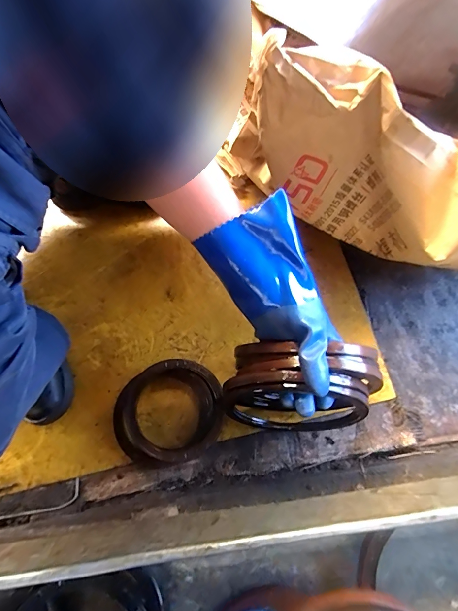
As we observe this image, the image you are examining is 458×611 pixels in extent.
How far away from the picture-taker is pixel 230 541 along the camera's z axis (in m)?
0.29

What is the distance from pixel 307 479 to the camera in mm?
510

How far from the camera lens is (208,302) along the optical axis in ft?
1.99

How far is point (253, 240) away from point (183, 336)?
0.899 feet

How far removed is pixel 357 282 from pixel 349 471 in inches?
11.85

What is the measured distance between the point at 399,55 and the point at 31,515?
3.055ft

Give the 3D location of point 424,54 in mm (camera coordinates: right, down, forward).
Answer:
(308, -393, 553)

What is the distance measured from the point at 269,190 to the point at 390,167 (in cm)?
20.5

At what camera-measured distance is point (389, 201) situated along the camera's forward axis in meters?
0.47

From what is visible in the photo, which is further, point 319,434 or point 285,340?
point 319,434

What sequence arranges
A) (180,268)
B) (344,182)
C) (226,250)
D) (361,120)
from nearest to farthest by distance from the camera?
(226,250)
(361,120)
(344,182)
(180,268)

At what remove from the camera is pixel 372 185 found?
49.7 centimetres

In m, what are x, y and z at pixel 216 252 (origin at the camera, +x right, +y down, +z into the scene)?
(-0.013, -0.057, 0.379)

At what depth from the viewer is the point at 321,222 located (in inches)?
22.57

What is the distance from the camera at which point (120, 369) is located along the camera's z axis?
56.8cm

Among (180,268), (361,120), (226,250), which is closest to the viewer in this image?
(226,250)

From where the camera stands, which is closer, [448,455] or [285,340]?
[285,340]

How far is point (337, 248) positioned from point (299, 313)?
0.30 meters

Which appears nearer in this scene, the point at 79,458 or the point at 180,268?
the point at 79,458

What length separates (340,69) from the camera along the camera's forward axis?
399mm

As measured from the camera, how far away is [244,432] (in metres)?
0.54

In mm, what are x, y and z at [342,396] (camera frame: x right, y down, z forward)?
(128, 103, 397)

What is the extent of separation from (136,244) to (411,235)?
447 millimetres
